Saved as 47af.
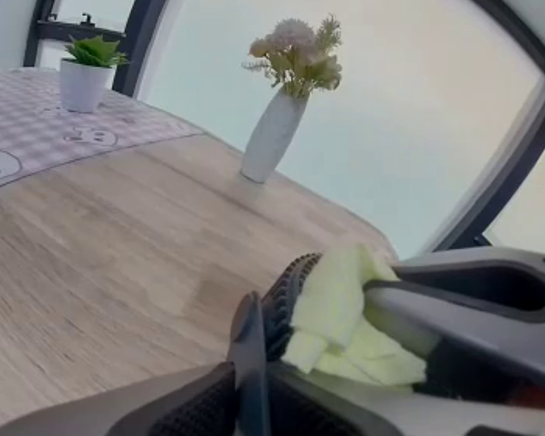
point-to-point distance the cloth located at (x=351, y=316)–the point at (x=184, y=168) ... 362 millimetres
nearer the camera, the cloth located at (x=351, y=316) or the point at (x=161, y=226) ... The cloth located at (x=351, y=316)
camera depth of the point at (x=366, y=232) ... 591 millimetres
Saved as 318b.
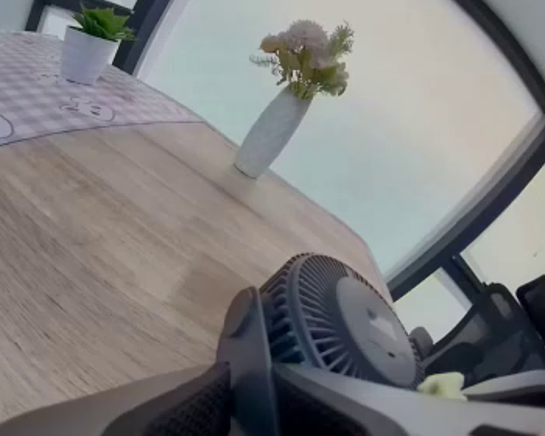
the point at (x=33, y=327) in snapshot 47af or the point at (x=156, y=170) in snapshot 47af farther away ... The point at (x=156, y=170) in snapshot 47af
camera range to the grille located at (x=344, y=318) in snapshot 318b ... 126 millimetres
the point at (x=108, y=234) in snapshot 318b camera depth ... 167 millimetres
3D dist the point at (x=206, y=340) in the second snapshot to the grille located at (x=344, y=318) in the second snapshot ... 100 millimetres
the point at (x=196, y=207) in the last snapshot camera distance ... 277 millimetres
